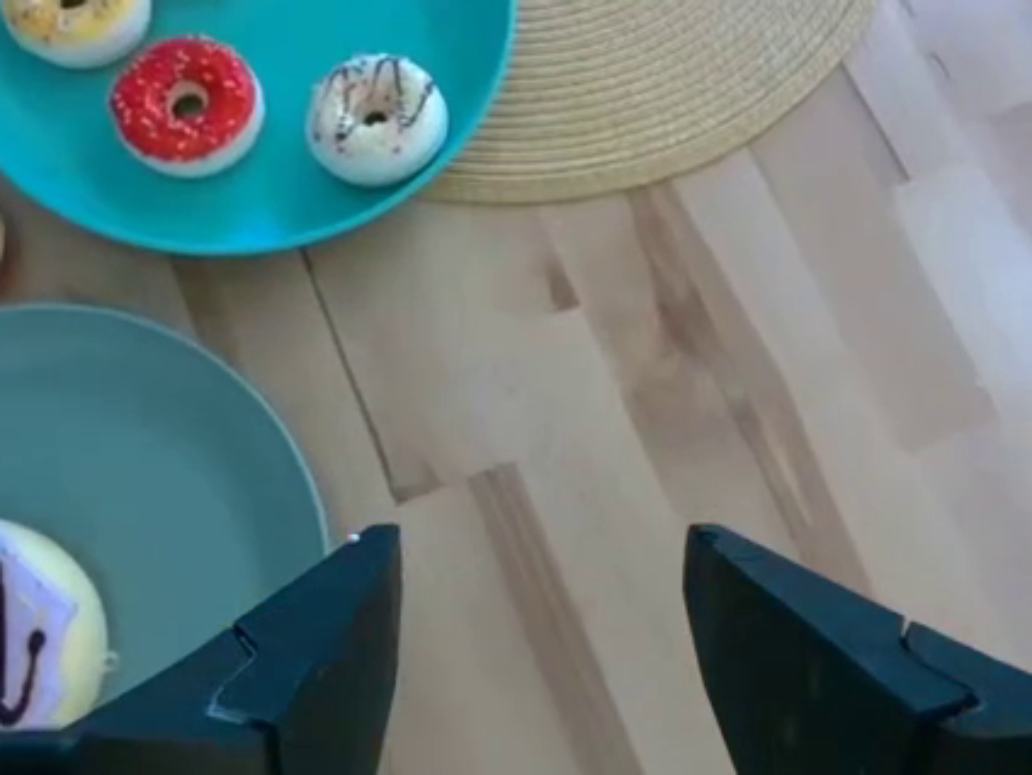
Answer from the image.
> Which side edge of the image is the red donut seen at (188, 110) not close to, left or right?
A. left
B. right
B
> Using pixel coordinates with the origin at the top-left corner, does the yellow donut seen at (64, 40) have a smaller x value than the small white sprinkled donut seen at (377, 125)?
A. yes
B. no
A
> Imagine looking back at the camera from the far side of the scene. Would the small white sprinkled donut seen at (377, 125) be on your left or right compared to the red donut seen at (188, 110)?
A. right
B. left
B
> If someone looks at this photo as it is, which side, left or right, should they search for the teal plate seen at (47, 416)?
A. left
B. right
A
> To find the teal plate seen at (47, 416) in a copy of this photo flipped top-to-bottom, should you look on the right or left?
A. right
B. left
B
